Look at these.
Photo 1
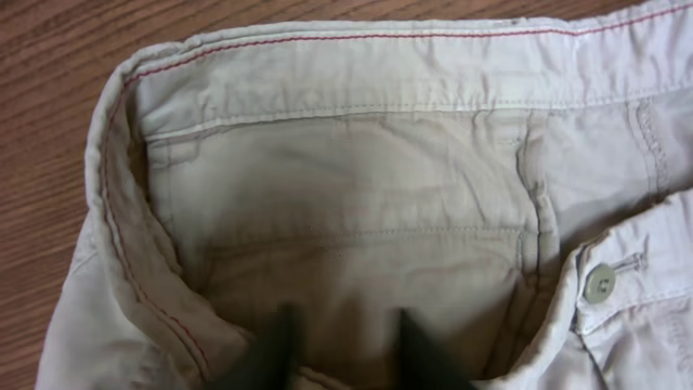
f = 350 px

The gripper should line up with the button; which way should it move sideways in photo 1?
right
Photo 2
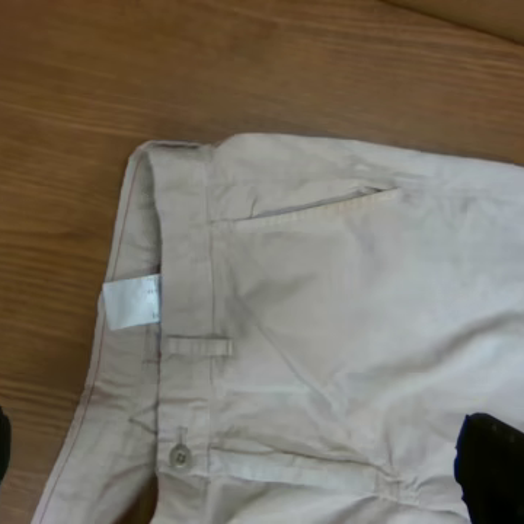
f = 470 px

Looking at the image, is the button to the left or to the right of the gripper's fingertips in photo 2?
left
